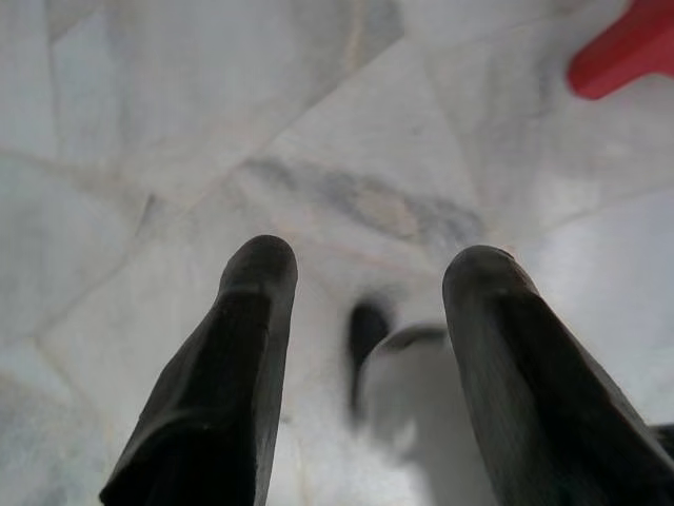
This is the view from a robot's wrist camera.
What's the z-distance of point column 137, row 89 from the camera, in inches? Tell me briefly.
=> Estimated at 25.9 in.
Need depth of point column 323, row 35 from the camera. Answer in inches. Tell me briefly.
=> Looks like 25.9 in.
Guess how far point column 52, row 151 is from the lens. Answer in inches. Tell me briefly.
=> Close to 25.7 in.
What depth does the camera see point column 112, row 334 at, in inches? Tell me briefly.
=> Depth: 25.5 in.
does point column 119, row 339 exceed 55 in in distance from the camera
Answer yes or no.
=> no
